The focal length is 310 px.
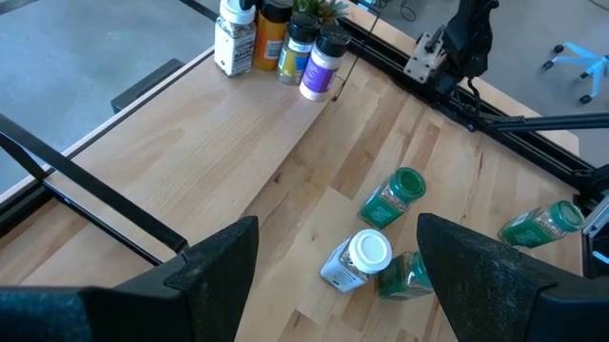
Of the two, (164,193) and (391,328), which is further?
(391,328)

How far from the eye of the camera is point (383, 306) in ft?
1.34

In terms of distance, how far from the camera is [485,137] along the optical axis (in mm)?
650

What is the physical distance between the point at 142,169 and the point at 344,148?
1.014 feet

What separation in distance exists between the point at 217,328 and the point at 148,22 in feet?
6.45

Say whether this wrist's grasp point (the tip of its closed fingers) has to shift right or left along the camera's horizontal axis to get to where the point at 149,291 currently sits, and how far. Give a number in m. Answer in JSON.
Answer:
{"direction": "left", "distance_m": 0.039}

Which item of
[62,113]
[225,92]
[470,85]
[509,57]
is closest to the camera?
[225,92]

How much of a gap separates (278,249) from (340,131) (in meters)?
0.24

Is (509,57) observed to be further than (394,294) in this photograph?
Yes

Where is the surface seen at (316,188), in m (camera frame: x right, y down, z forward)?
(0.015, 0.023, 0.472)

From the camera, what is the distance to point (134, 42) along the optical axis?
60.97 inches

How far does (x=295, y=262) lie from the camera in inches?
16.00

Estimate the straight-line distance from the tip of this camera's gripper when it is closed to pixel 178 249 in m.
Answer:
0.14

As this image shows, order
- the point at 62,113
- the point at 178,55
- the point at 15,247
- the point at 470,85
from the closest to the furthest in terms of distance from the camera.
1. the point at 15,247
2. the point at 470,85
3. the point at 62,113
4. the point at 178,55

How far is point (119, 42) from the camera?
1.52 meters

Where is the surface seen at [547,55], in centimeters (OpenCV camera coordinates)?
(218.9, -107.3, 276.5)

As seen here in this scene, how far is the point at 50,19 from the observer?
1.48 metres

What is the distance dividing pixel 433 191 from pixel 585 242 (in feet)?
1.07

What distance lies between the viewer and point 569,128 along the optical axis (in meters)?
0.57

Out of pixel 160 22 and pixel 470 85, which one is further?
pixel 160 22

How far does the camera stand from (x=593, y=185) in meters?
0.62

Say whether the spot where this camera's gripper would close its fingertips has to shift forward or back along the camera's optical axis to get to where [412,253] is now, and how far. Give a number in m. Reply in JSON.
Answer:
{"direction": "forward", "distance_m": 0.244}

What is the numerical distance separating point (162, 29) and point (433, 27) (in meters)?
1.98

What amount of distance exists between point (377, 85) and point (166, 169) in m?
0.45

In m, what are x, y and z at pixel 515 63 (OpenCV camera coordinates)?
(1.740, -0.922, 2.540)

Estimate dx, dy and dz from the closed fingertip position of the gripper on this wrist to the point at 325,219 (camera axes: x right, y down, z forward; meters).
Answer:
(0.018, 0.048, 0.340)

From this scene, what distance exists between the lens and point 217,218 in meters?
0.36
